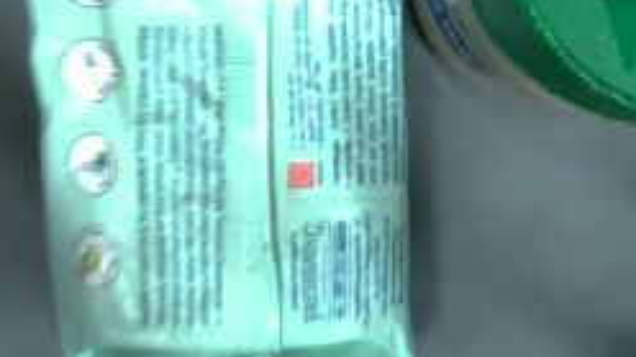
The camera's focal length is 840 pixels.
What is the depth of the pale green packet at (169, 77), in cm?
16.7
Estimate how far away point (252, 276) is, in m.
0.170
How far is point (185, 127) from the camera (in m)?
0.165
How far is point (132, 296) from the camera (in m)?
0.171
